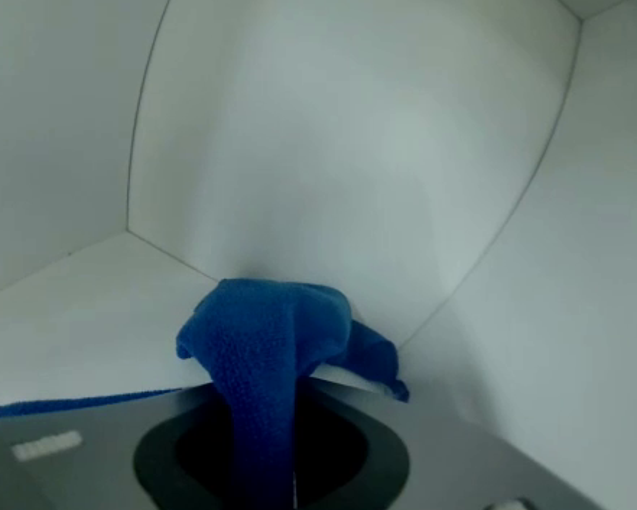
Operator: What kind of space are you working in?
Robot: I'm in a plain, pale-walled space that looks like the inside of a box or compartment.
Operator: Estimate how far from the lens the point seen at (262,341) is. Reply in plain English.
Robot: Maybe 0.082 m.
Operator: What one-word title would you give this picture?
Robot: Towel
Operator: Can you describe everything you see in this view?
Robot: A bunched-up piece of blue fabric, with a texture like towelling, is at my gripper, partly draped over the dark opening in it. Around it are plain, pale walls that meet at thin seams, like the inside of a box or compartment. A strip of similar blue also shows at the left edge, just above the grey gripper body.
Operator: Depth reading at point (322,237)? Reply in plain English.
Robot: Somewhere near 0.132 m.
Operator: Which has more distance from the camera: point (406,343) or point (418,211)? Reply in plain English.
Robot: I'd go with point (406,343).
